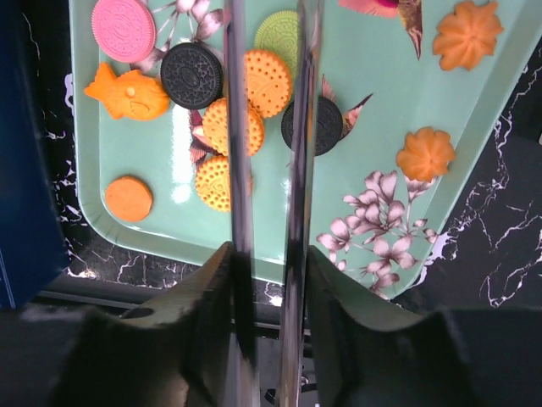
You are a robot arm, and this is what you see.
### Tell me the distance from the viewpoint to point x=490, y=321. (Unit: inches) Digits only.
1.3

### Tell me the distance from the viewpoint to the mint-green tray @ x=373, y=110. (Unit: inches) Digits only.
9.8

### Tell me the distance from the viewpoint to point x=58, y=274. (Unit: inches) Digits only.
12.8

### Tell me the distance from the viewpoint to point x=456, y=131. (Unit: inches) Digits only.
9.9

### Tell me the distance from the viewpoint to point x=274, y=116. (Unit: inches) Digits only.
10.2

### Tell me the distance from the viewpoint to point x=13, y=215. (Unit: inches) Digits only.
10.2

